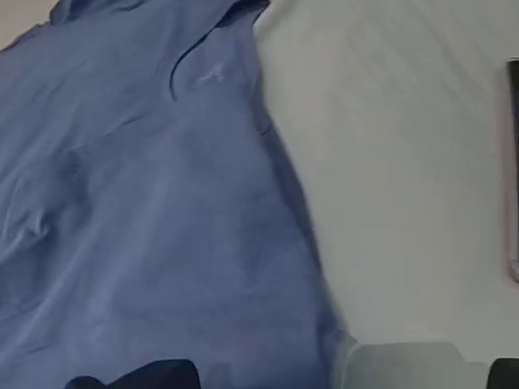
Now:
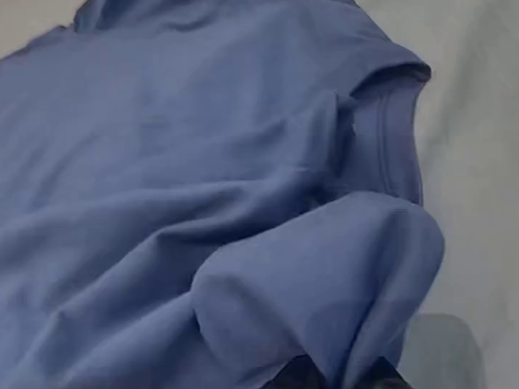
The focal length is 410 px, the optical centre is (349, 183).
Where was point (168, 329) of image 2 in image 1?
[129, 122]
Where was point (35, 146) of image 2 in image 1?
[39, 86]
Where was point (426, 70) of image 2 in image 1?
out of view
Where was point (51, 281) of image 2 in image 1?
[62, 128]
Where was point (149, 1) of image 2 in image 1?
out of view
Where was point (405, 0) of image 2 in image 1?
out of view
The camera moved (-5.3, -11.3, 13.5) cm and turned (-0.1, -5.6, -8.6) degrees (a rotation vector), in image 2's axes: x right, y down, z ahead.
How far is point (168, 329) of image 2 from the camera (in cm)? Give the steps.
Same point in image 1: (129, 122)
Lens distortion: too large to triangulate
Depth ~ 12.9 cm
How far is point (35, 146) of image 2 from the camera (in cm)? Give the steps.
Same point in image 1: (39, 86)
Lens distortion: too large to triangulate
Depth ~ 20.8 cm
